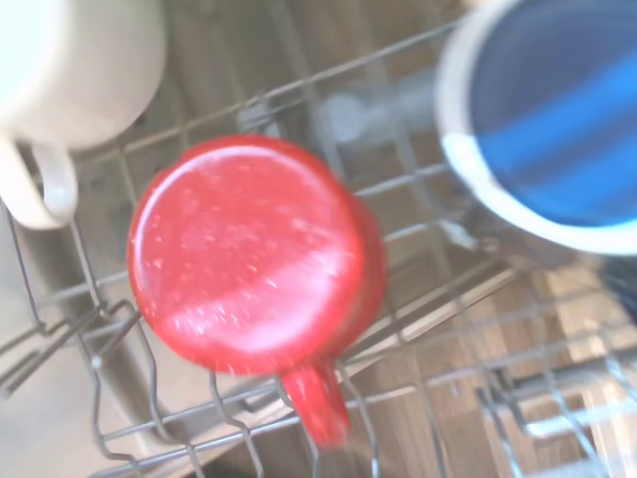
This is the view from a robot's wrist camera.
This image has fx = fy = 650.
1. At what distance from the camera does the small red mug cup near (256, 254) appear? Reply in plain English.
About 21.4 cm from the camera.
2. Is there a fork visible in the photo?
No
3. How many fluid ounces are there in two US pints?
There are 32 US fluid ounces in two US pints.
4. From where this photo was taken, how far away is the blue mug near (562, 116)? Reply in plain English.
Around 20.5 cm.
5. How far is point (302, 385) from where the picture was taken? Reply in plain English.
It's roughly 21.7 cm from the lens.
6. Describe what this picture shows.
A blurry close view from above of a red mug turned upside down on a wire rack, with a white mug at the upper left and a blue item with a white rim at the upper right.
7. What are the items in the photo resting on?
A metal wire dishwasher rack
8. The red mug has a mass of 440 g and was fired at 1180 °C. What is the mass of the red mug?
440 g
